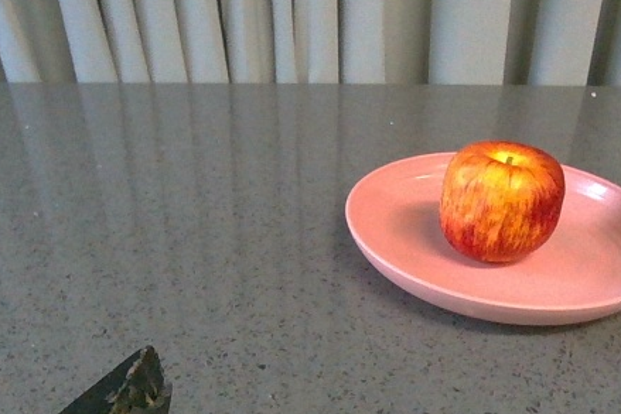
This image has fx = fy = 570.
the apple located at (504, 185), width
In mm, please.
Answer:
66 mm
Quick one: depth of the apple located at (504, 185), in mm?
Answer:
301 mm
